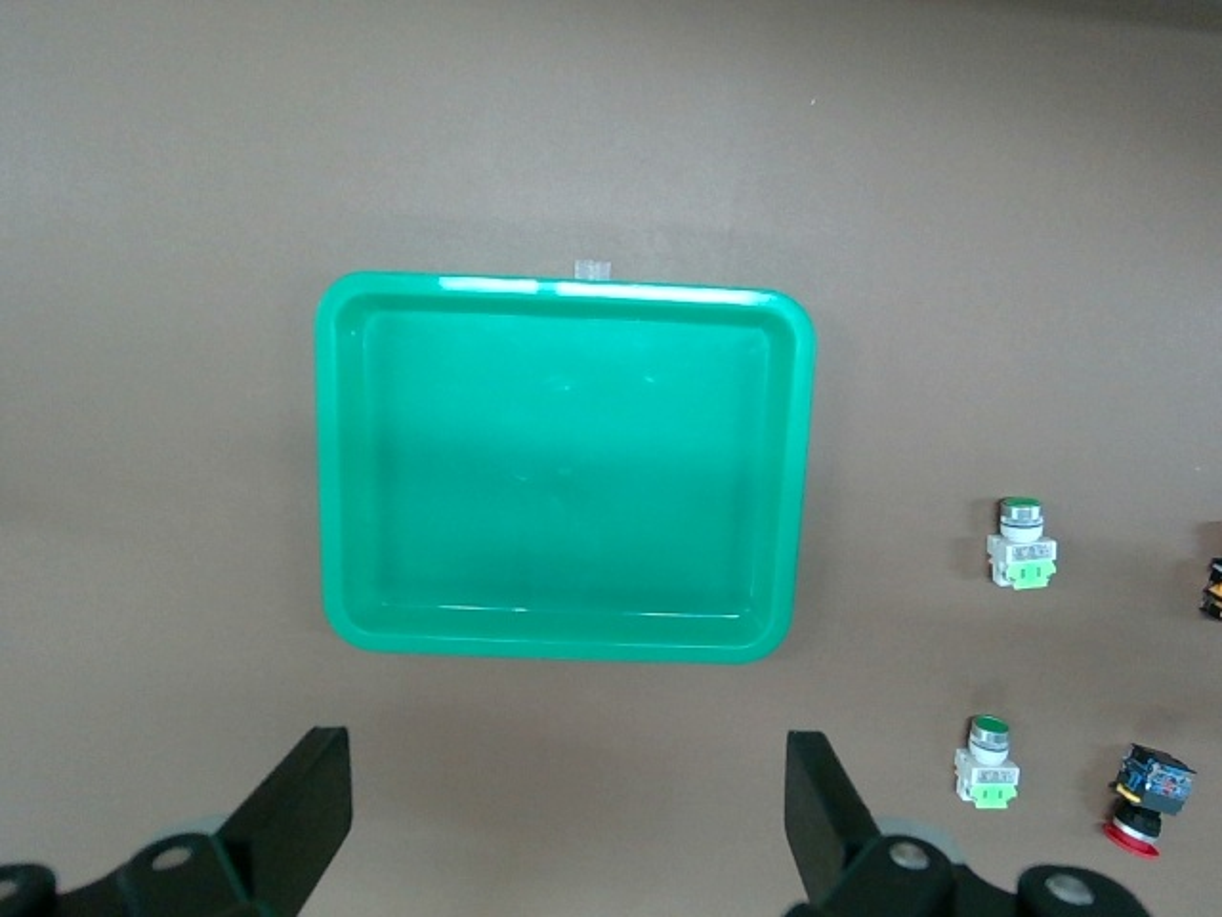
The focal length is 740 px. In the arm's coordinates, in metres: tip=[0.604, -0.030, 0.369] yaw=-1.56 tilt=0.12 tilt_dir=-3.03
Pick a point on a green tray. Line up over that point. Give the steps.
Green tray: at (566, 469)
Spot straight below the gripper: (595, 446)
Offset right in the picture ≈ -0.021 m
Offset up in the picture ≈ -0.016 m
Picture right, in the arm's axes = (cos(yaw), sin(yaw)) = (cos(-1.56), sin(-1.56)) = (0.011, -1.000)
Picture up, in the arm's axes = (-sin(yaw), cos(yaw)) = (1.000, 0.011)
Move = offset right × picture right + offset up × picture up = -0.021 × (0.011, -1.000) + (-0.016) × (1.000, 0.011) = (-0.016, 0.021) m
New position = tip + move = (0.604, -0.030) + (-0.016, 0.021) = (0.588, -0.009) m
Length of the move = √((-0.016)² + 0.021²) = 0.026 m
Lined up before moving (within 0.02 m)? 0.026 ≥ 0.02, so no
